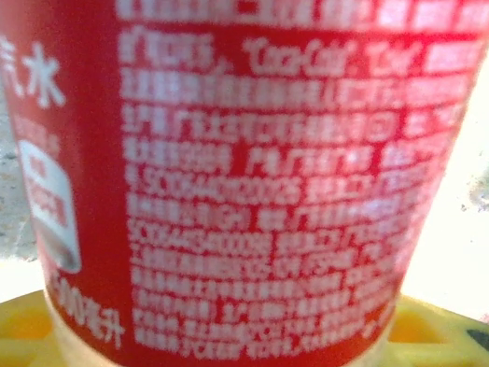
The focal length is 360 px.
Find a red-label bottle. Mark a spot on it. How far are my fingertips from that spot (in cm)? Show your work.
Where the fingertips would meet: pixel (213, 289), depth ~ 9.3 cm
Red-label bottle: pixel (237, 157), depth ~ 4.0 cm
Forward = object depth - fingertip depth = 4.0 - 9.3 = -5.3 cm
Right of the fingertips ~ 0.2 cm
Down from the fingertips ~ -3.4 cm
Distance = sqrt(forward**2 + right**2 + down**2) = sqrt((-5.3)**2 + 0.2**2 + (-3.4)**2) = 6.3 cm
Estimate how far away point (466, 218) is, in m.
0.14
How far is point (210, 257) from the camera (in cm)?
4.4
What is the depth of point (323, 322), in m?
0.05
